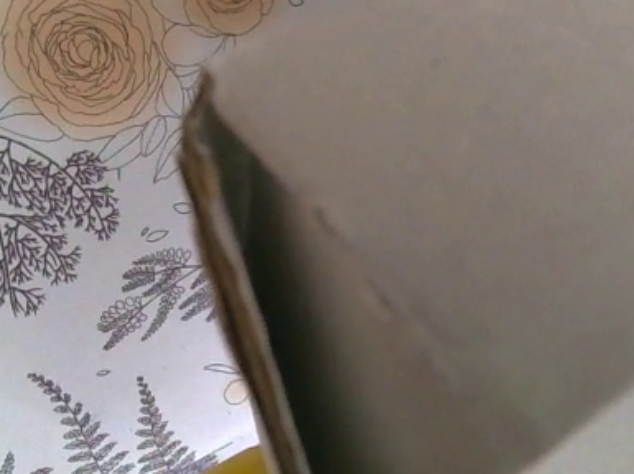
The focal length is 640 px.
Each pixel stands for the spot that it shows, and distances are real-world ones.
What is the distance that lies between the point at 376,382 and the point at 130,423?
0.144m

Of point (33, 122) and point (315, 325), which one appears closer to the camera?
point (315, 325)

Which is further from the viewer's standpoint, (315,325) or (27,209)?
(27,209)

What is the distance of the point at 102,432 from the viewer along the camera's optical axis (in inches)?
6.76

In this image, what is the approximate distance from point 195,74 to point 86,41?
29 millimetres

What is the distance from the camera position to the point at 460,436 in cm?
4.7

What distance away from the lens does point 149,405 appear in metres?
0.177

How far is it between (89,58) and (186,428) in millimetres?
105

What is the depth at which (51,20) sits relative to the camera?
5.91 inches

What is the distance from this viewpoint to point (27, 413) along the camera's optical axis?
161 millimetres

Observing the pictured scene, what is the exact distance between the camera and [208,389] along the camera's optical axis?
18.6 centimetres

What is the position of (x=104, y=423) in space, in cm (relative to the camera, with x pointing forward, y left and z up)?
(17.2, 5.8, -5.1)

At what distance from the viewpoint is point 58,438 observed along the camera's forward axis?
0.544 ft

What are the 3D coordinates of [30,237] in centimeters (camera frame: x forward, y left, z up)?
(15.5, 7.1, 0.0)

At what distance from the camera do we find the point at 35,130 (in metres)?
0.152

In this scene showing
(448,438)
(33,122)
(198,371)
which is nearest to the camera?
(448,438)

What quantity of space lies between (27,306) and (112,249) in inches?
1.00

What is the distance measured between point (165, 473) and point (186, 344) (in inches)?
1.53

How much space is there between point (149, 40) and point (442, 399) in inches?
5.53

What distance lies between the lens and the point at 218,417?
189 millimetres

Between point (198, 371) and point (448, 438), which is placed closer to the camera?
point (448, 438)

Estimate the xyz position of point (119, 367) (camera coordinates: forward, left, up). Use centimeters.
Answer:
(17.1, 5.4, -3.6)

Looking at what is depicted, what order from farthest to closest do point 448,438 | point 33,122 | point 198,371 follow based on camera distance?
point 198,371
point 33,122
point 448,438
